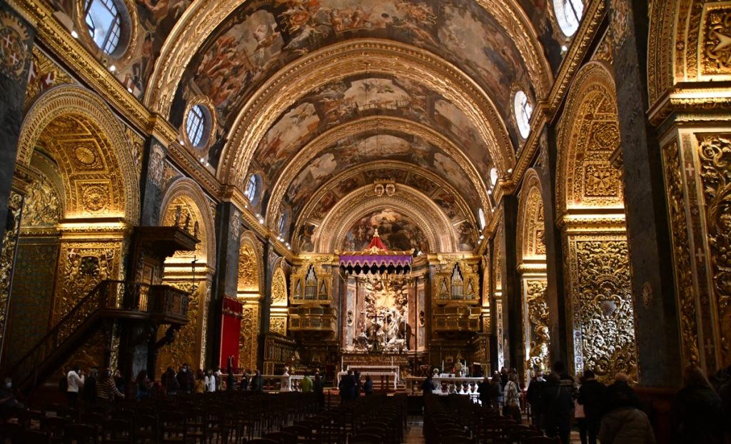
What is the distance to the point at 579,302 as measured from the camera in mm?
12641

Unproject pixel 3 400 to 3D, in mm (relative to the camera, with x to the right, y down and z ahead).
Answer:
(-4675, 2307, 7852)

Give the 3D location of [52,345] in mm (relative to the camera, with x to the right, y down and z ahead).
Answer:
(-7037, 2768, 13680)

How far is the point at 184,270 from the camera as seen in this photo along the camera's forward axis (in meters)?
20.6

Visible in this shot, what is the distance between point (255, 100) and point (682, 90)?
15859 mm

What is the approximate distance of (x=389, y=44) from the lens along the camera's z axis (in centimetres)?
2117

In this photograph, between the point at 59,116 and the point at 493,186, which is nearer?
the point at 59,116

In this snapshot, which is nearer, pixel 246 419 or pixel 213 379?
pixel 246 419

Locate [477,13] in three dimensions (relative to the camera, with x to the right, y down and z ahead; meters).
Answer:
(3.17, -5.87, 17.16)

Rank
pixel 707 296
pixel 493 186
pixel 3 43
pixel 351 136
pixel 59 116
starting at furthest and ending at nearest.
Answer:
pixel 351 136 → pixel 493 186 → pixel 59 116 → pixel 3 43 → pixel 707 296

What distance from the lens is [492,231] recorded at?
2502cm

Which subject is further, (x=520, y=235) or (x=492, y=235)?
(x=492, y=235)

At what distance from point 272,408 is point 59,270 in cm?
660

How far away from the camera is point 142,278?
15406 millimetres

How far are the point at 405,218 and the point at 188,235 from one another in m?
19.2

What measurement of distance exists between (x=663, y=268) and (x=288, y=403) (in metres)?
8.27

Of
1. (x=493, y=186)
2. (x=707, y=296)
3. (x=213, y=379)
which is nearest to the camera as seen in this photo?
(x=707, y=296)

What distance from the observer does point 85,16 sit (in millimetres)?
13094

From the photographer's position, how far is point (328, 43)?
21.1 m

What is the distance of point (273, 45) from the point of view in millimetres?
19688

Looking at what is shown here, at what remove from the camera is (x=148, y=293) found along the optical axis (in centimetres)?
1516

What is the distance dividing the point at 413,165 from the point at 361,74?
875 cm

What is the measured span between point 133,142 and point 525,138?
11115mm
